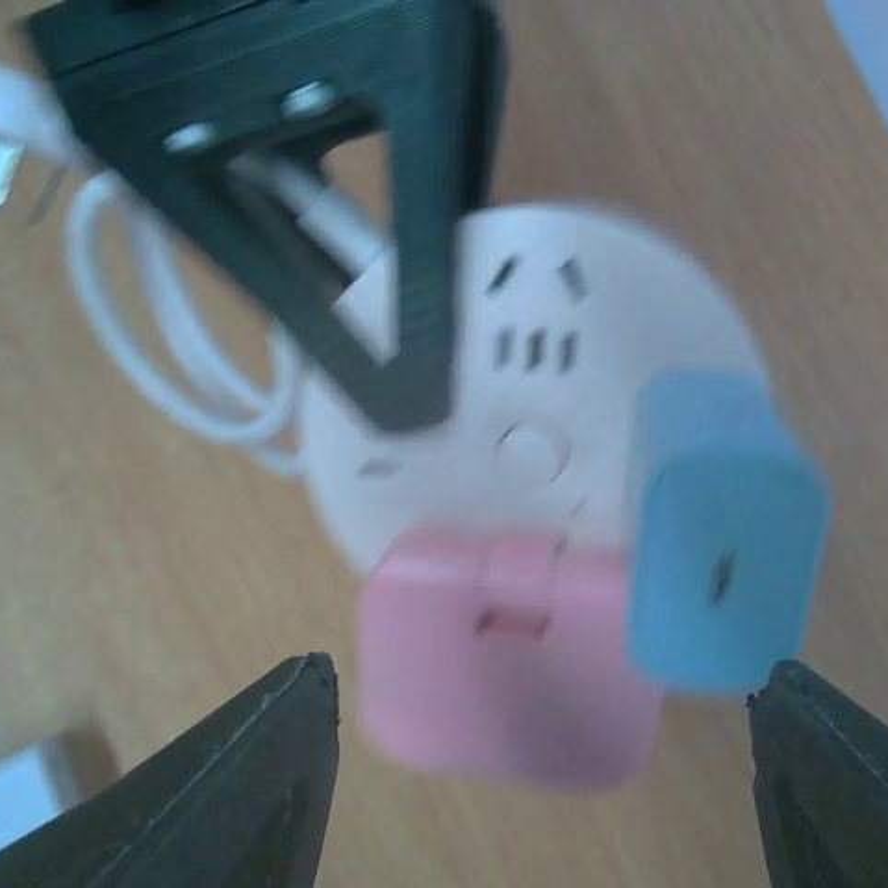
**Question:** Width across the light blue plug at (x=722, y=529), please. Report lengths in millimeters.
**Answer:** 26 mm wide.

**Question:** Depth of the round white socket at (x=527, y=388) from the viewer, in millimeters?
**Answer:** Roughly 142 mm.

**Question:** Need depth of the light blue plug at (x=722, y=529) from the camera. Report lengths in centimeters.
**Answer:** Approximately 9.9 cm.

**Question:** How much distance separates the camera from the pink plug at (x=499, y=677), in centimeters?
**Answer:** It's roughly 14.3 cm from the lens.

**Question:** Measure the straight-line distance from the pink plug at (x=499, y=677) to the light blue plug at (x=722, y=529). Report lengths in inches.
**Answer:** About 2.6 in.

